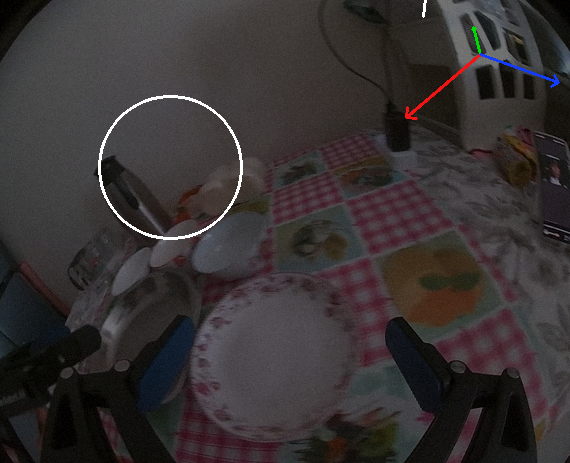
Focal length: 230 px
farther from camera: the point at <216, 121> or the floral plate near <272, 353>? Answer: the point at <216, 121>
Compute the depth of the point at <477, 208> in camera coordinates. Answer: ~23.3 centimeters
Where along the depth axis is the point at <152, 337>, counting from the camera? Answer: ~26.6 centimeters
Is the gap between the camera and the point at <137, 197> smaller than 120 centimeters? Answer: yes
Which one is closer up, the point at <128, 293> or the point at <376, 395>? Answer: the point at <376, 395>
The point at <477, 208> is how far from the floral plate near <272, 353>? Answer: ~32.2 centimeters
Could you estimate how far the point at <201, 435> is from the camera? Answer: ~15.6 centimeters
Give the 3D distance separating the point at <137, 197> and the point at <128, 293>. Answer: ~25.8 centimeters
